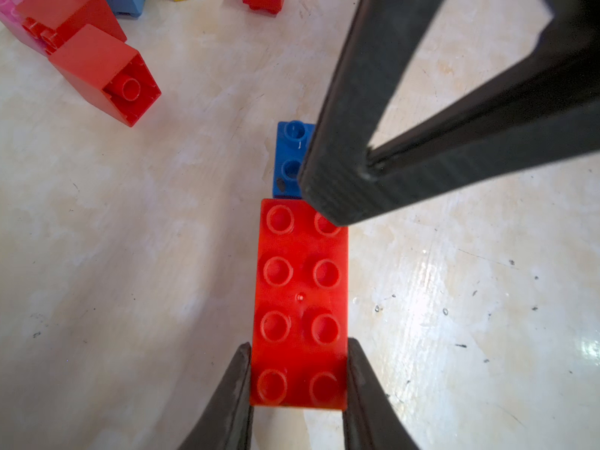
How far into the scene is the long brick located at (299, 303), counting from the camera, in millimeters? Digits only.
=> 84
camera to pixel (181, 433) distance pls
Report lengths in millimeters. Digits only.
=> 120
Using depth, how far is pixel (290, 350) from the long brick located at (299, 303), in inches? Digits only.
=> 0.5
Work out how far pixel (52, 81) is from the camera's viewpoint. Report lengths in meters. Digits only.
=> 0.165
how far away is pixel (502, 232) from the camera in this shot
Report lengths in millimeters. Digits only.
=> 165
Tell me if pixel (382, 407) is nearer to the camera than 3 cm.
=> No.
